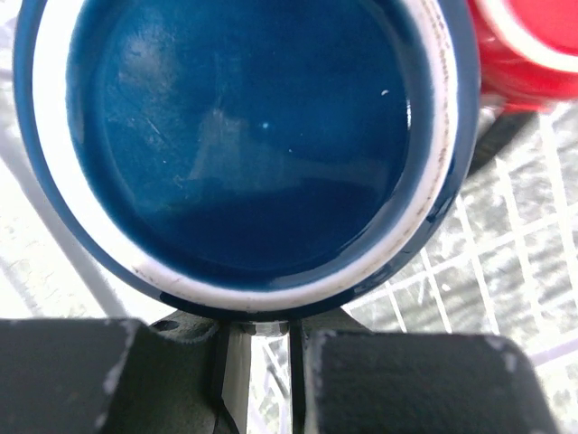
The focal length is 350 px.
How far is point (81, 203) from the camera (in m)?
0.076
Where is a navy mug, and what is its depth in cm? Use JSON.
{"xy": [256, 157], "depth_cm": 8.0}
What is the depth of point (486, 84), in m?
0.095
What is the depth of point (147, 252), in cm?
7.8
